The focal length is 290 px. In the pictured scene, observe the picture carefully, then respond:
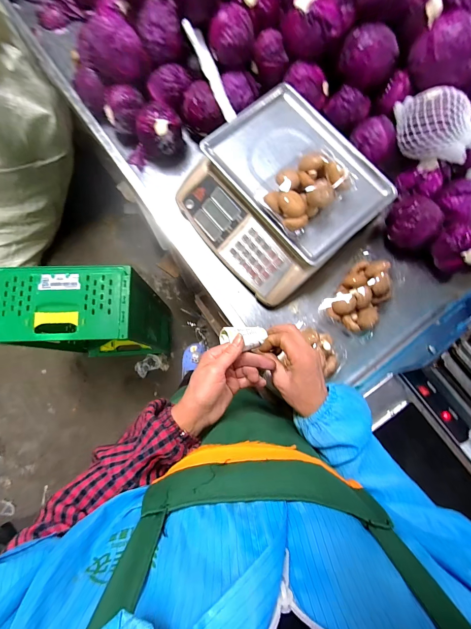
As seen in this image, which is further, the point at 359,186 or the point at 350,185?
the point at 359,186

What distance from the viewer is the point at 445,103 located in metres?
0.596

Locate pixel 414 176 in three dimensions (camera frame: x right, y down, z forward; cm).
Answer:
(42.0, -32.3, 68.6)

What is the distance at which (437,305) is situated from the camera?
28.02 inches

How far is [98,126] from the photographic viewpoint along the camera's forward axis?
0.699 metres

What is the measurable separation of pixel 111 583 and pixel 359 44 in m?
0.938

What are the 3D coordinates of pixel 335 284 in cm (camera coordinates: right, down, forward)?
(23.0, -6.8, 67.4)

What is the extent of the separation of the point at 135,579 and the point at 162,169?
0.766m

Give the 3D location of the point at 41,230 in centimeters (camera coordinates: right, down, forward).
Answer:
(-86.5, -37.5, 130.7)

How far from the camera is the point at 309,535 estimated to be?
21.8 cm

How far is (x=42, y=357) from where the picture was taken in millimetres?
1316

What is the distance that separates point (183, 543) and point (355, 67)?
0.893m

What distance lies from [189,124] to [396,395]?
0.752 meters

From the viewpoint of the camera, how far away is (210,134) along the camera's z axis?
618 millimetres

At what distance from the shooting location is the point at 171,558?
201 mm

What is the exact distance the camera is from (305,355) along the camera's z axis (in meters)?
0.382

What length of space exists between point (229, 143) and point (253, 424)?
1.832 feet

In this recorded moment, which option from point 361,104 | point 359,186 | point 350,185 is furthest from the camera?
point 361,104

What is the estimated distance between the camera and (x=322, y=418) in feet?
1.258

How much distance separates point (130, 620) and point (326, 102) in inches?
35.73

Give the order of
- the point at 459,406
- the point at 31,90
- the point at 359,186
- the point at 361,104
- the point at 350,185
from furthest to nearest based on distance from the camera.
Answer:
the point at 31,90 → the point at 361,104 → the point at 359,186 → the point at 350,185 → the point at 459,406

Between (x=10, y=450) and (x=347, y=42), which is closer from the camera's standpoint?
(x=347, y=42)

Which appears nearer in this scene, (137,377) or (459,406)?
(459,406)
